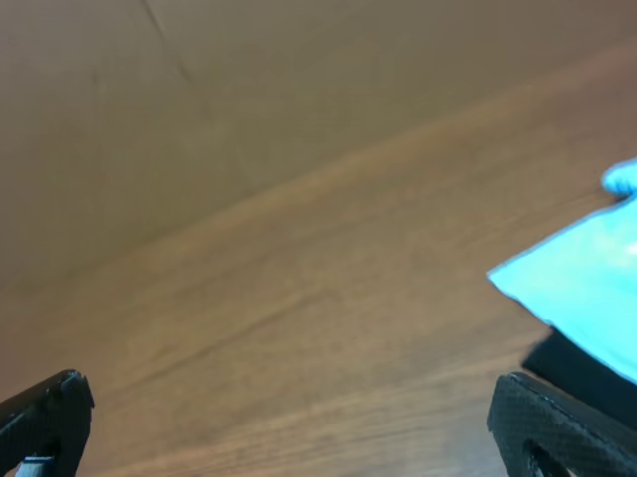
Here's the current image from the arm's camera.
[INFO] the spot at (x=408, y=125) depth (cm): 60
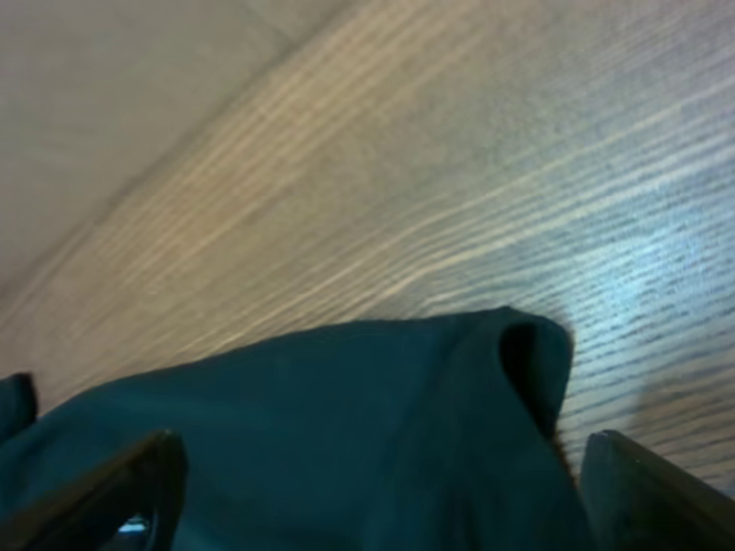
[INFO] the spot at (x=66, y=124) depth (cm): 28
